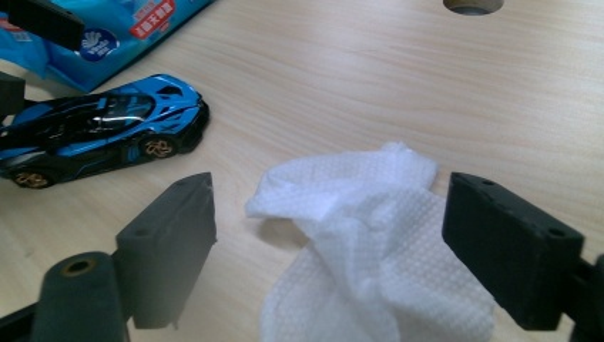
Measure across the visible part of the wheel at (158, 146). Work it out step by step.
Real span ≈ 2.3 cm
Edges: (140, 146), (175, 146)
Apparent span = 175 − 140 = 35 px
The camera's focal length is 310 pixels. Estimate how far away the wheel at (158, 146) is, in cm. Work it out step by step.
Distance from the camera = focal length × real span / apparent span = 310 × 2.3 / 35 = 20.4 cm
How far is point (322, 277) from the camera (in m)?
0.149
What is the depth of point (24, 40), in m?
0.271
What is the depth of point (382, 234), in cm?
13.3
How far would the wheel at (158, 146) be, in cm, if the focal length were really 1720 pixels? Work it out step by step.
Distance from the camera = focal length × real span / apparent span = 1720 × 2.3 / 35 = 113.0 cm
